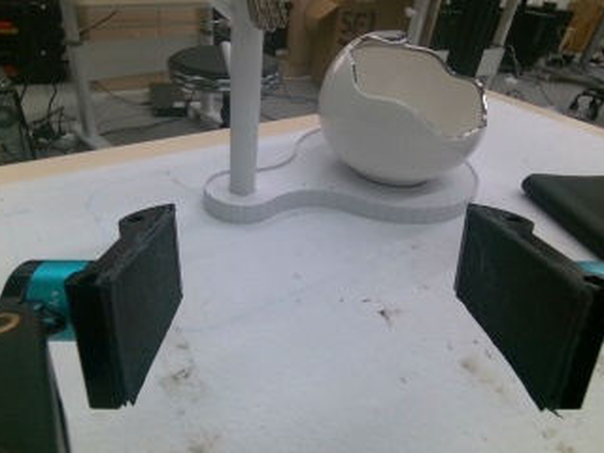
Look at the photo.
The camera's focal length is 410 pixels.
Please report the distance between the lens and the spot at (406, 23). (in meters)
Looks like 2.497 meters.
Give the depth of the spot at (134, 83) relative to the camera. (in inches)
88.3 inches, roughly.
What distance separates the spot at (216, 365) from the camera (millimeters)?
Roughly 201 millimeters.
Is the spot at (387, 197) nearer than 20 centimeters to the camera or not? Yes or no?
no
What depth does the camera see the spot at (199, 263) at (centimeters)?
Roughly 26.0 centimeters.
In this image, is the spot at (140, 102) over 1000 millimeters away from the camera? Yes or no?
yes
